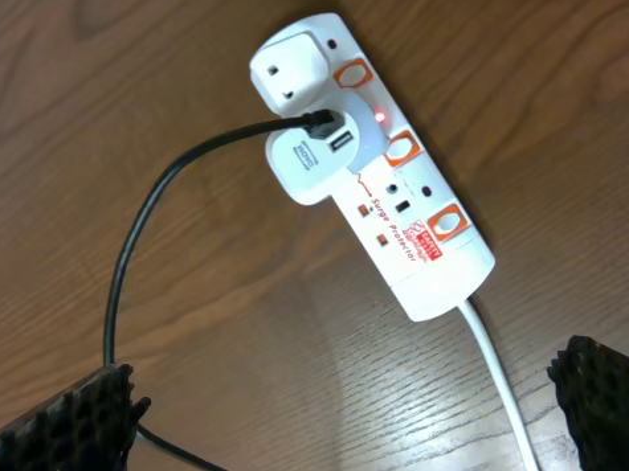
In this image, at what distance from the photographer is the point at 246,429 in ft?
1.164

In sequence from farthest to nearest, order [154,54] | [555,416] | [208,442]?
[208,442] → [154,54] → [555,416]

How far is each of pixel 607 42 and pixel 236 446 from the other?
39.3 cm

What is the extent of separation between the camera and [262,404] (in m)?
0.347

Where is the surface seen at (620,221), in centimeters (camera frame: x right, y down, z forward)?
(18.9, -0.9, 25.7)

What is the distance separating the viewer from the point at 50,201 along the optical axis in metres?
0.377

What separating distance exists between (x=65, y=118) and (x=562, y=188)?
38.1cm

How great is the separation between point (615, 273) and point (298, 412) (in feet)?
0.801

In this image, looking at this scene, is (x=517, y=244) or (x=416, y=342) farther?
(x=416, y=342)

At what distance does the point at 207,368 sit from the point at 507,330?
23.4 centimetres

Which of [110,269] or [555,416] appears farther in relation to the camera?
[110,269]

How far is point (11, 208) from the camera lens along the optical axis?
0.390m

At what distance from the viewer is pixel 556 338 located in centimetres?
27.7

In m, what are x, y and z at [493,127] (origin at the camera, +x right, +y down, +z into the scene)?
(0.115, -0.069, 0.271)

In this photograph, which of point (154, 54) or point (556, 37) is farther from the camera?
point (154, 54)

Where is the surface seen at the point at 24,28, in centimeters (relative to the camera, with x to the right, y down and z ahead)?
(-24.0, -17.2, 35.8)

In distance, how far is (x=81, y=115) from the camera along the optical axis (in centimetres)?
35.5

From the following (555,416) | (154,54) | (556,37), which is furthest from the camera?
(154,54)

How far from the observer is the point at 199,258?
1.127ft

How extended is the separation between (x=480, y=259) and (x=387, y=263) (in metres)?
0.057

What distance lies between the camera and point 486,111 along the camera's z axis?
0.271 m

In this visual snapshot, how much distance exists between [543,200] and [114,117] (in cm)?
32.4

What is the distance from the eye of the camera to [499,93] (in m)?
0.267
